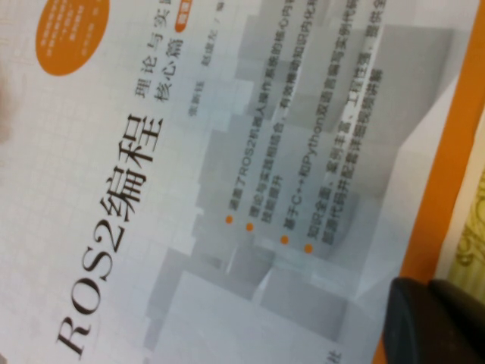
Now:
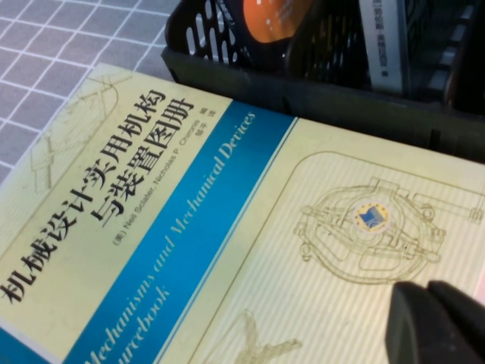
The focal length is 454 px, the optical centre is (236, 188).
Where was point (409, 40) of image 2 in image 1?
out of view
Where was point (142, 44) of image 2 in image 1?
out of view
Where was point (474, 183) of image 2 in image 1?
out of view
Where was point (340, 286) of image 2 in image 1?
out of view
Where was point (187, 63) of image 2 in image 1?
out of view
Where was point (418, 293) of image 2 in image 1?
on the gripper
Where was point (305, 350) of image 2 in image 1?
out of view
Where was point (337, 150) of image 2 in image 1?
out of view
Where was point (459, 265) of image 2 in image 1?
out of view
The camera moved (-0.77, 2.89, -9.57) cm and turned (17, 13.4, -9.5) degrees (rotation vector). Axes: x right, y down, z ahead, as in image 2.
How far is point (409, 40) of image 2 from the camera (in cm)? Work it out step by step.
Match in image 1: out of view, so can't triangulate
Depth by eye ≈ 26.1 cm
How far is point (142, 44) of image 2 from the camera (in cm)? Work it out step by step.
Match in image 1: out of view, so can't triangulate
Depth by eye ≈ 41.1 cm
